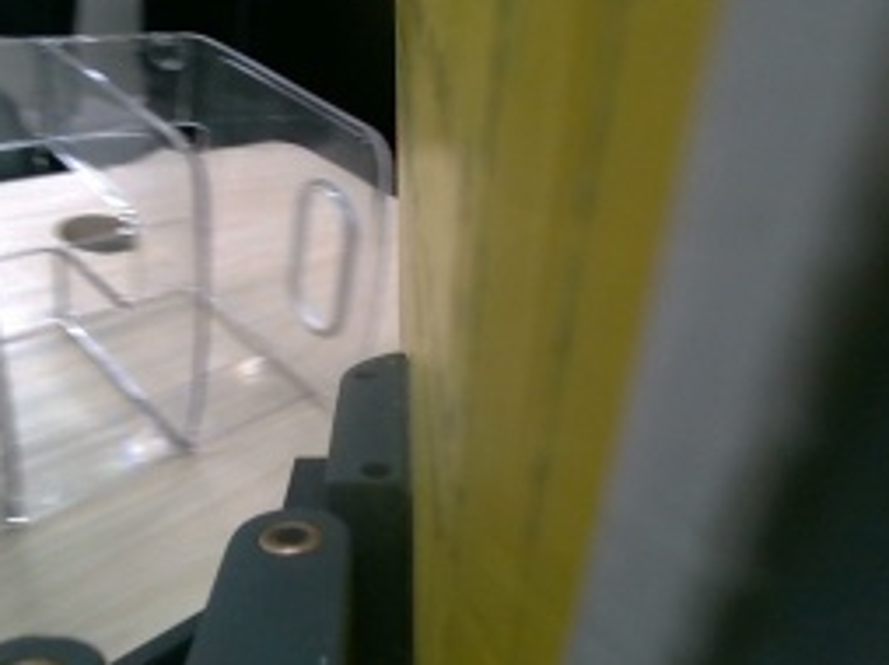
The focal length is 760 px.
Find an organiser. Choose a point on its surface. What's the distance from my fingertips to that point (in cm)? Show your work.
Where the fingertips would meet: pixel (457, 418), depth: about 11.4 cm
Organiser: pixel (85, 323), depth: about 40.8 cm
Ahead = object depth - fingertip depth = 40.8 - 11.4 = 29.4 cm
Right of the fingertips: about -17.5 cm
Down from the fingertips: about -3.1 cm
Distance = sqrt(ahead^2 + right^2 + down^2) = sqrt(29.4^2 + (-17.5)^2 + (-3.1)^2) = 34.4 cm
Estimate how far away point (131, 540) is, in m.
0.305
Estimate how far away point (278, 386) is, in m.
0.406
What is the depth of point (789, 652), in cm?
4.8
